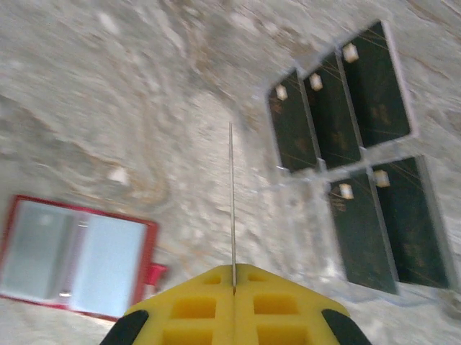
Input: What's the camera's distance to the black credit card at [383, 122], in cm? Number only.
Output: 20
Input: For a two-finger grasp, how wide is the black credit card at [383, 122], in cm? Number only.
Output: 3
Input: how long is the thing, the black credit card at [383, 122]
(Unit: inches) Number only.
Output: 3
